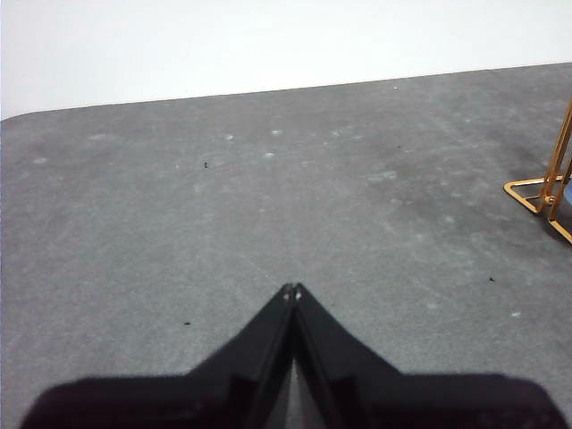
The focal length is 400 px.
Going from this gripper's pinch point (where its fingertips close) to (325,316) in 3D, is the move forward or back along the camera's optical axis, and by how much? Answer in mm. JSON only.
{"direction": "back", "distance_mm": 28}

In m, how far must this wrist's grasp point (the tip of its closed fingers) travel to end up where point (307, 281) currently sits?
0.172

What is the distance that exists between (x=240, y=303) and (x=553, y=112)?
516 mm

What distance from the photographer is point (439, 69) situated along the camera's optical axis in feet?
2.435

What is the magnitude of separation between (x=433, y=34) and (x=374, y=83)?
133 mm

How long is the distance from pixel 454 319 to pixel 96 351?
23.2 cm

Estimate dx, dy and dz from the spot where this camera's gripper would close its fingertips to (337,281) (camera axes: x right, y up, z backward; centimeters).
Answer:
(3.3, -2.3, -16.8)

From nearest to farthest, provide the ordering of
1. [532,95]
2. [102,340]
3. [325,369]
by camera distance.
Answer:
1. [325,369]
2. [102,340]
3. [532,95]

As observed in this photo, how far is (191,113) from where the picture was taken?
0.636 meters

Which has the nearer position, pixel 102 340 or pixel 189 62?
pixel 102 340

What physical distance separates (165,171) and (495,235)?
35.0 cm

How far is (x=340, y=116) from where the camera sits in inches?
23.10

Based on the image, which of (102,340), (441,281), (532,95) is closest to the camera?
(102,340)

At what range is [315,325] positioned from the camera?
0.327 ft

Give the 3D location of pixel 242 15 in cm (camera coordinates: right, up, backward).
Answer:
(-8.0, 31.9, -65.1)

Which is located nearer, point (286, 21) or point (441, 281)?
point (441, 281)

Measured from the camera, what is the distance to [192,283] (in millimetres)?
309

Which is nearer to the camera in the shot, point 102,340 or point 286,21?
point 102,340

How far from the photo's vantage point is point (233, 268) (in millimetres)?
321

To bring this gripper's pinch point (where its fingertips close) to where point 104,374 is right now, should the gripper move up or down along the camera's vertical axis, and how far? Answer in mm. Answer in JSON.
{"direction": "down", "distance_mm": 69}

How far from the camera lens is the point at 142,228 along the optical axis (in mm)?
376

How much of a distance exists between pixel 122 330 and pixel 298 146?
1.024 feet

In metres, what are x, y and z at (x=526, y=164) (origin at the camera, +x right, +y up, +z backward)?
(0.250, 0.053, -0.435)

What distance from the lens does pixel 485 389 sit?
0.055 metres

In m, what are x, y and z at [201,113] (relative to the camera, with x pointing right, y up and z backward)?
(-0.143, 0.160, -0.637)

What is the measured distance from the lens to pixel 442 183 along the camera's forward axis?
413 mm

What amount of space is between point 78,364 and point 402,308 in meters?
0.211
